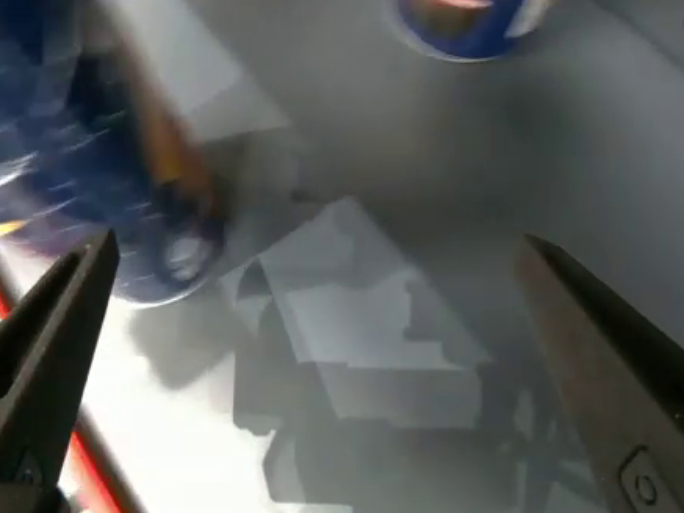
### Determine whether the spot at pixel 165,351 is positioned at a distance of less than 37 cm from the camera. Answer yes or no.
Yes.

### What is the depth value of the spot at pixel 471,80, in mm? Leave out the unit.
253

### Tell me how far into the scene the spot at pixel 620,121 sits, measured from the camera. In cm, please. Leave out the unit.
24.9

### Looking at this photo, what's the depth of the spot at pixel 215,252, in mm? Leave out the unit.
218

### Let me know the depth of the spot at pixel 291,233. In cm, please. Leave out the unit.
22.3

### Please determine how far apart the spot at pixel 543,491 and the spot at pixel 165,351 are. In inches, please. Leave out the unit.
6.1

